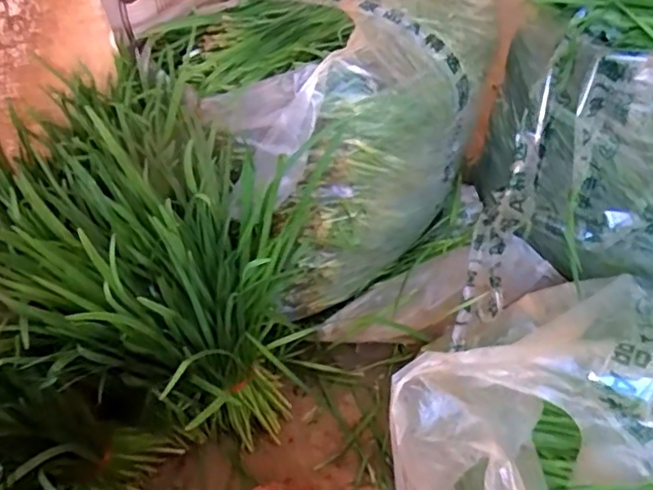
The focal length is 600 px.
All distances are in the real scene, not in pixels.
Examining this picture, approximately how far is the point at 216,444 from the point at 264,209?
0.36 metres

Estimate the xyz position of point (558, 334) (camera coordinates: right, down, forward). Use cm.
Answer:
(26.9, 10.3, 68.1)

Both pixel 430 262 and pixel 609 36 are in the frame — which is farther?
pixel 430 262

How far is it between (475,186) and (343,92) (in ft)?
1.46

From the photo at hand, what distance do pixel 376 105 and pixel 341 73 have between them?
0.05 meters

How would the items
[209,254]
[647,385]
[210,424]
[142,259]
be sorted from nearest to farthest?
1. [647,385]
2. [142,259]
3. [209,254]
4. [210,424]

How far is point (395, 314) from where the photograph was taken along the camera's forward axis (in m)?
0.84

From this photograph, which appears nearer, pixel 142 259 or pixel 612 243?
pixel 142 259

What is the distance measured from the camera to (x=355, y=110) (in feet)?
2.19

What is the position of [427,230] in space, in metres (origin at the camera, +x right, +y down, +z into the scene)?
(0.167, -0.023, 0.972)

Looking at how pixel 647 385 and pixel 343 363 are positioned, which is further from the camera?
pixel 343 363

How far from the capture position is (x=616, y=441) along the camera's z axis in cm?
56.9

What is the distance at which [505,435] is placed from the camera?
0.64 m

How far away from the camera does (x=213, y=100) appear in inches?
27.46

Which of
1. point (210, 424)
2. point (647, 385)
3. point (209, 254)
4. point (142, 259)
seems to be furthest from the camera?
point (210, 424)

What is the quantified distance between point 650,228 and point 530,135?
0.20m

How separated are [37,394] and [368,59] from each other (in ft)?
1.63

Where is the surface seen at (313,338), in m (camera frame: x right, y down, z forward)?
(-0.017, 0.139, 0.889)

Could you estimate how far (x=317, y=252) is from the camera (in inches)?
31.59

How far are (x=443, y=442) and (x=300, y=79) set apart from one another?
0.40m

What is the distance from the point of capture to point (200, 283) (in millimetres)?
649

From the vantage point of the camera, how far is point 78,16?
2.188ft

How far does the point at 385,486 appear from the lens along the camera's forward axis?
0.78 meters
